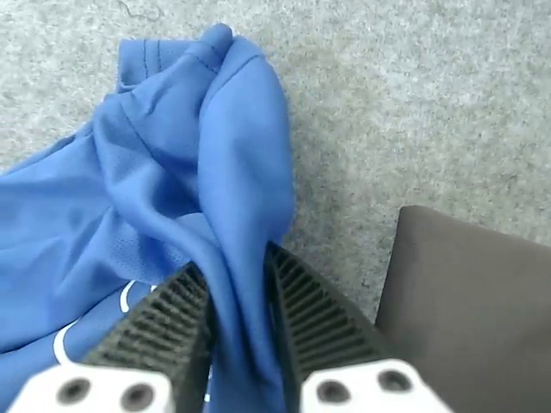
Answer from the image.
Which is closer to where the photo was taken from, the spot at pixel 28,336 or the spot at pixel 192,271?
spot at pixel 192,271

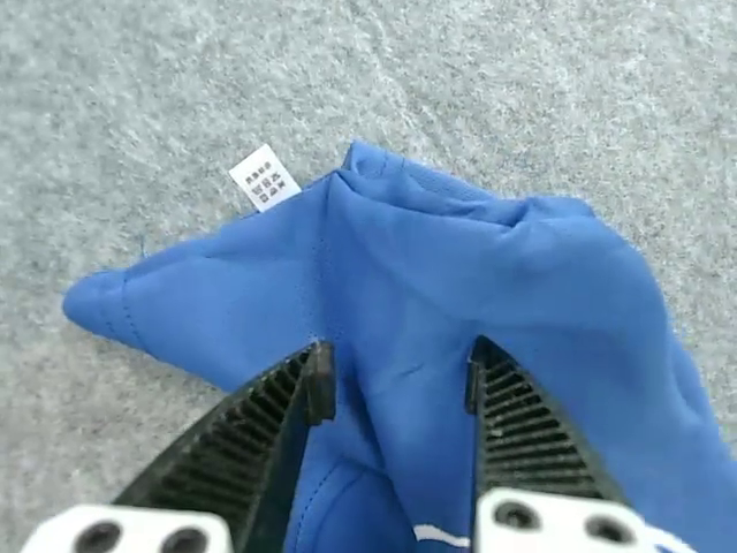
Which is closer to where the photo was taken from, the spot at pixel 103,300 or the white label @ 266,177?
spot at pixel 103,300

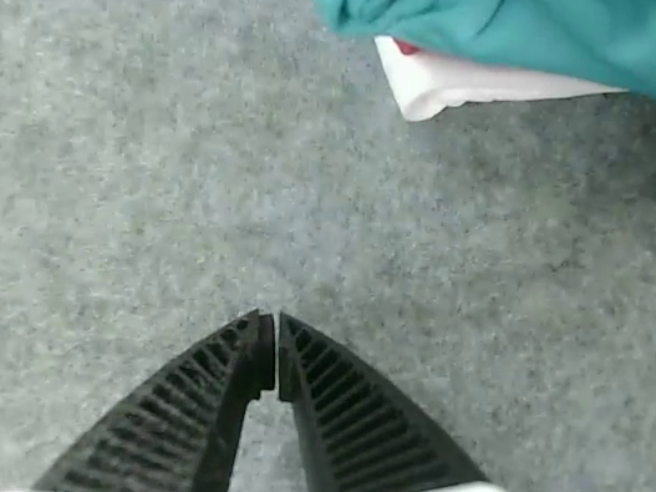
Which is closer to where the photo was taken from, the spot at pixel 410,13 or the white shirt @ 463,84?
spot at pixel 410,13

